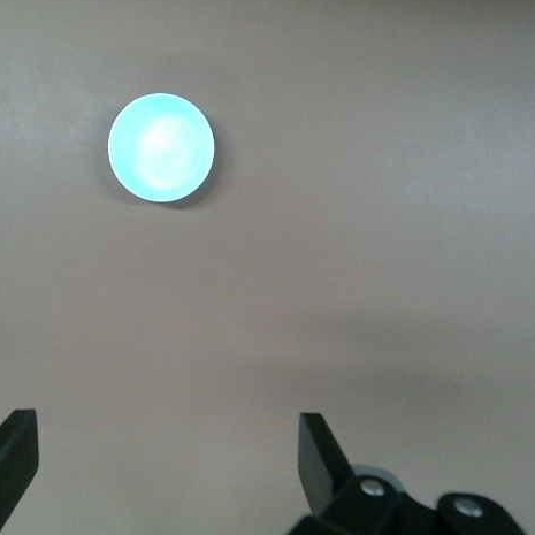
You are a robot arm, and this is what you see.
Question: How do I get my jaws over to the blue bowl at <161, 140>? Need all three directions. Tell me briefly.
Answer: Head 3.4 cm left, 15.9 cm up and 39.3 cm forward.

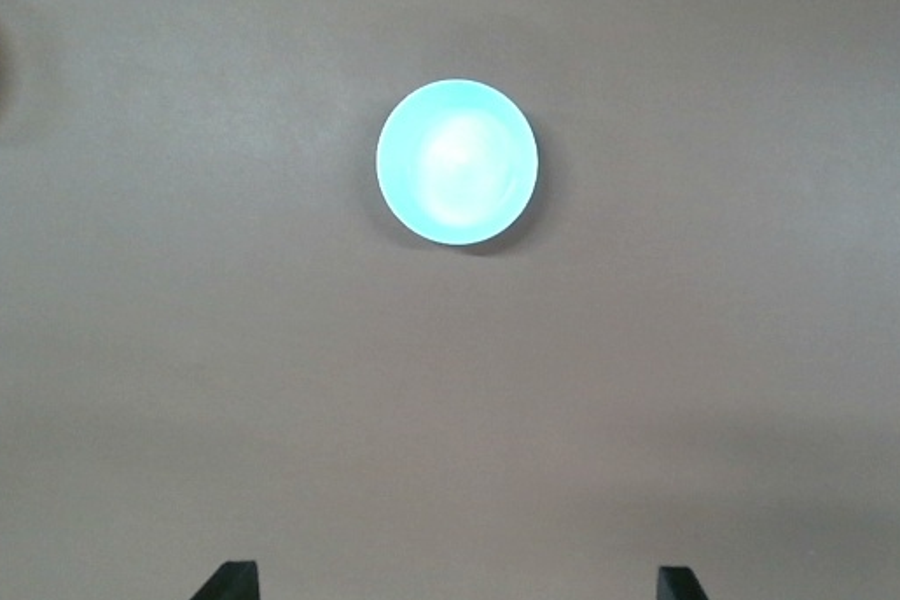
Question: How do I get my jaws over to the blue bowl at <456, 147>? Need all three directions. Tell me briefly.
Answer: Head 2.7 cm left, 16.3 cm up and 39.3 cm forward.

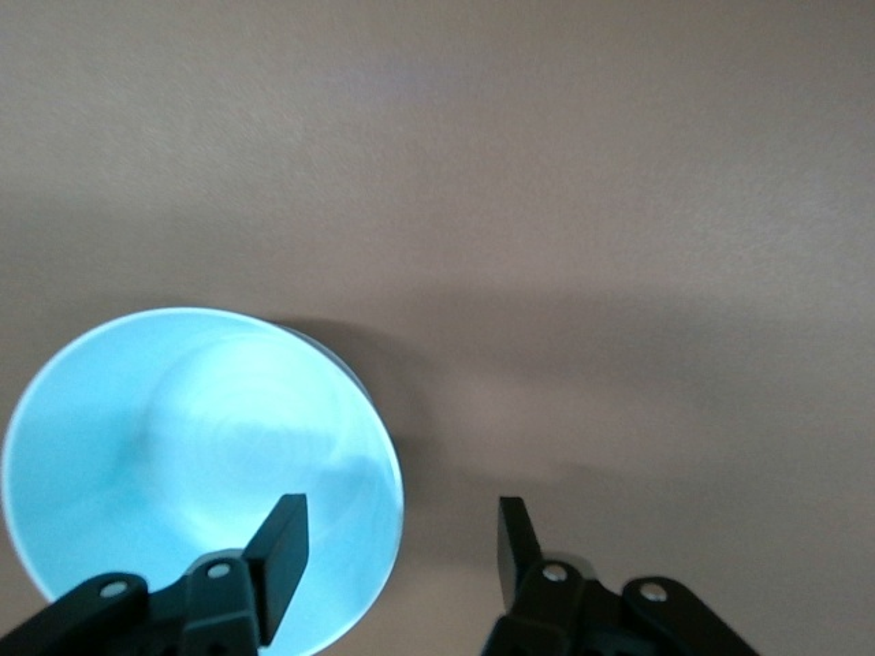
Question: How do I get my jaws over to the blue bowl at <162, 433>? Need all three directions. Tell me briefly.
Answer: Head 9.2 cm left, 1.7 cm up and 3.4 cm forward.

